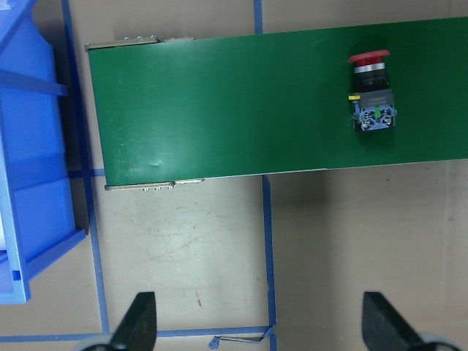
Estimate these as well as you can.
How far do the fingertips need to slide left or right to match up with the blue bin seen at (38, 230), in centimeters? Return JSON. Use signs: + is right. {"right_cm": -23.3}
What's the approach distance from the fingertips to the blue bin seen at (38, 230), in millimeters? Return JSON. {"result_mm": 212}
